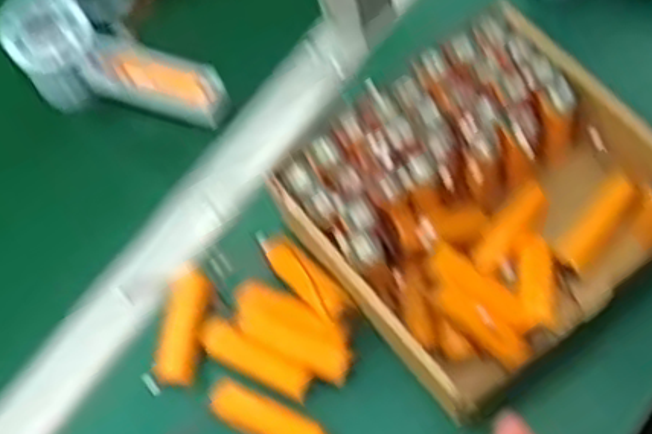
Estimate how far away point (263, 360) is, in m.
0.557
